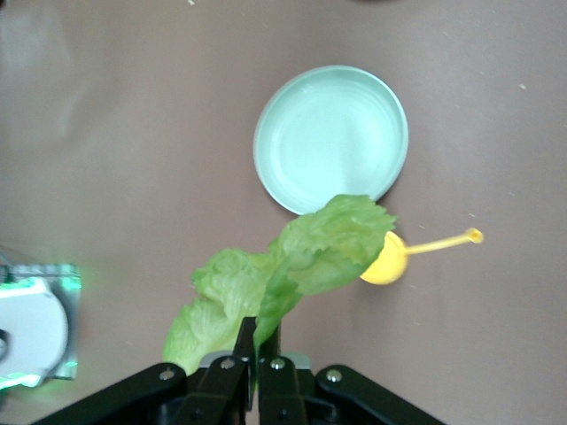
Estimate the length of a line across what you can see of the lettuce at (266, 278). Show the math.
Actual size ≈ 13.8 cm
Edges: (164, 350), (374, 204)
Size in the image = √((374 - 164)² + (350 - 204)²) = 256 px
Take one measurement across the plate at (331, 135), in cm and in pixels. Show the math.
Actual size ≈ 20.1 cm
Edges: (253, 152), (406, 122)
Size in the image = √((406 - 253)² + (152 - 122)²) = 156 px
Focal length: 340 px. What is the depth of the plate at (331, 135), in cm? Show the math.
Distance from the camera = focal length · actual size / size in the image = 340 · 20.1 / 156 = 43.8 cm
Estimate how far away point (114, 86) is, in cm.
62.2
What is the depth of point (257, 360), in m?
0.128
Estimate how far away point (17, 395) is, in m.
0.629
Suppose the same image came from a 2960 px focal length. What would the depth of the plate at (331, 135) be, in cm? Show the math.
Distance from the camera = focal length · actual size / size in the image = 2960 · 20.1 / 156 = 381.4 cm
